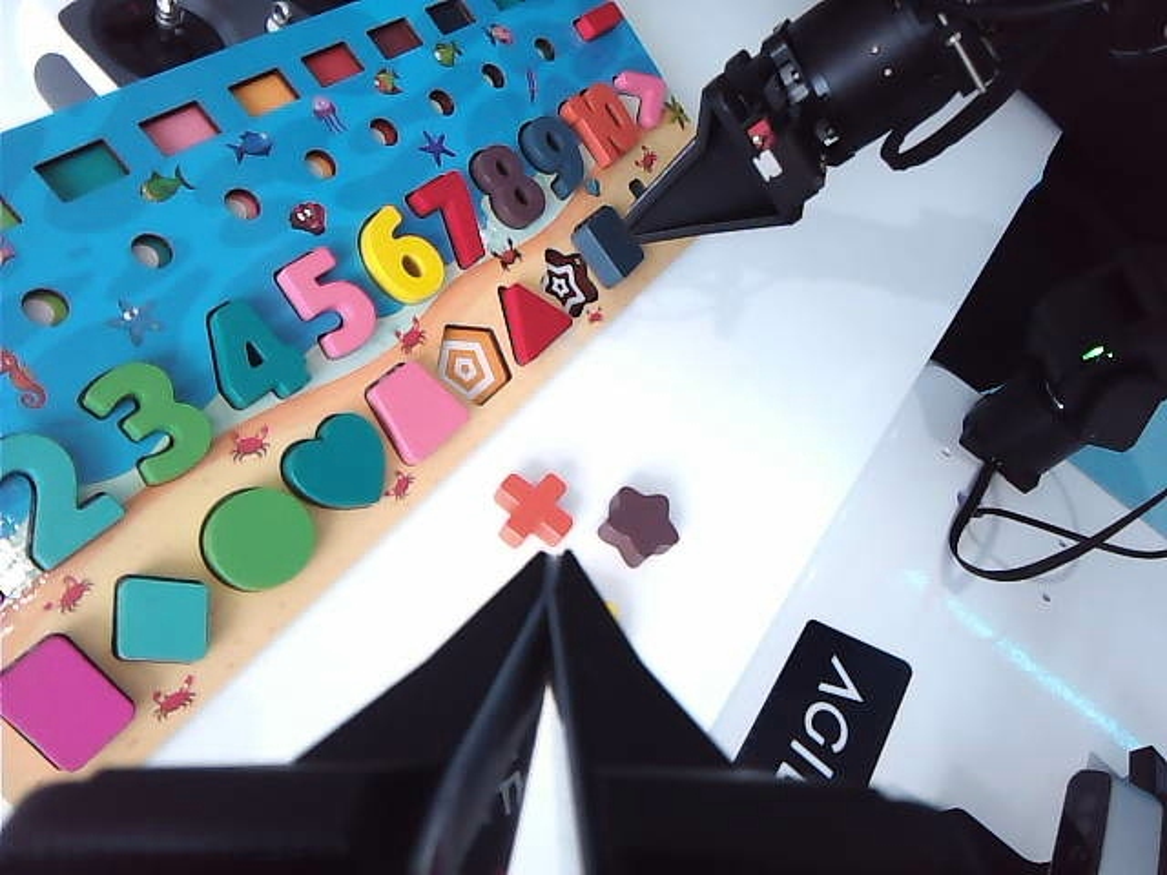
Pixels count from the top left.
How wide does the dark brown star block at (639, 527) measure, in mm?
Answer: 37 millimetres
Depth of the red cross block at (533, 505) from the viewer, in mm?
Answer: 388 millimetres
